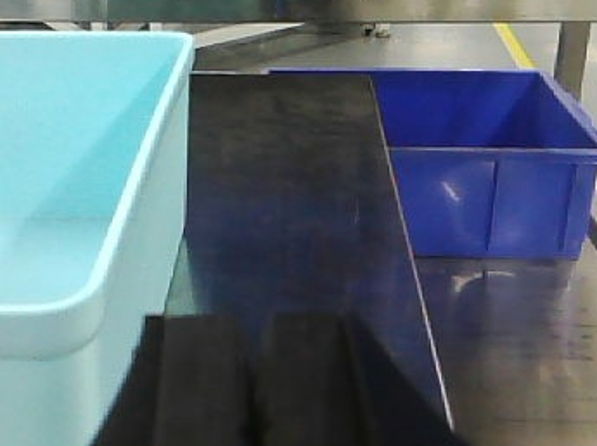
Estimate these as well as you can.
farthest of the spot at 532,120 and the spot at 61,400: spot at 532,120
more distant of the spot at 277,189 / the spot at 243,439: spot at 277,189
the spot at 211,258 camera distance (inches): 16.7
